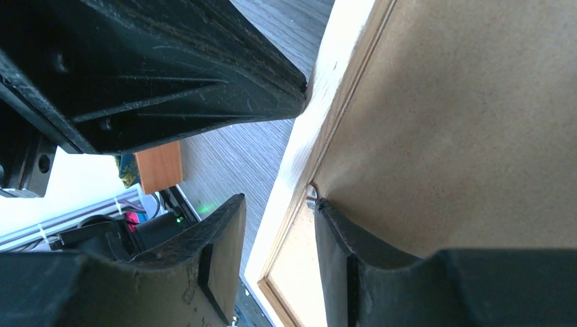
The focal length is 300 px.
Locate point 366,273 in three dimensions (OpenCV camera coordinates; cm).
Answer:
(1.5, 2.0, 5.5)

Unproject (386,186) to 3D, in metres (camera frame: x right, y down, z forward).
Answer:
(0.041, 0.008, 0.119)

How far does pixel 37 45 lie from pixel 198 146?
0.227 meters

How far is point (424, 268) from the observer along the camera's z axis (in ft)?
0.127

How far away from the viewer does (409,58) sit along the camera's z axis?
9.4cm

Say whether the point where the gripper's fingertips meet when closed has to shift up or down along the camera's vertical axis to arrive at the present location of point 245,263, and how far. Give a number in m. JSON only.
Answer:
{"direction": "down", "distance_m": 0.078}

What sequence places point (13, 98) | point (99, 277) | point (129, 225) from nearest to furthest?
point (99, 277) < point (13, 98) < point (129, 225)

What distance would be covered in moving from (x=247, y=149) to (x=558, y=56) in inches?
6.84

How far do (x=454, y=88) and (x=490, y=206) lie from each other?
1.51 inches

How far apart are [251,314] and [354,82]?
300 mm

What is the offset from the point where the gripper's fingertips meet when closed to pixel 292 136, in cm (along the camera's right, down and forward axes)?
(0.6, -3.2, -1.3)

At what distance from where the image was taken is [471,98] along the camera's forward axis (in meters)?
0.084

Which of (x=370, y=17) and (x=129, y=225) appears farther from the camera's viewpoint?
(x=129, y=225)

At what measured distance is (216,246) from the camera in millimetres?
83

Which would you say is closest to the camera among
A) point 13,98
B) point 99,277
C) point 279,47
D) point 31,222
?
point 99,277

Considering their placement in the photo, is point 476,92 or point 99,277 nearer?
point 99,277

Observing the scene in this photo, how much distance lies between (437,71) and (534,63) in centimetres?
2.3

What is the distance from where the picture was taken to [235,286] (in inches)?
4.57

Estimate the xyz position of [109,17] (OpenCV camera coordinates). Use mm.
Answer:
(-39, -33, 64)

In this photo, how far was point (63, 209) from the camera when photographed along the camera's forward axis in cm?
60.0

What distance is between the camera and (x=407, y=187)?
0.112 meters

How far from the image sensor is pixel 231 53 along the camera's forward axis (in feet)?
0.282

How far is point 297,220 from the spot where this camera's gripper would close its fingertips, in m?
0.031

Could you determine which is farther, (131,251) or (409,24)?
(131,251)

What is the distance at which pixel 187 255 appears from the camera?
0.075 metres

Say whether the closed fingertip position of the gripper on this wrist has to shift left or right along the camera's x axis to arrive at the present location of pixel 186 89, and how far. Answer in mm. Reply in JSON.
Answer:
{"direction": "left", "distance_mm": 29}
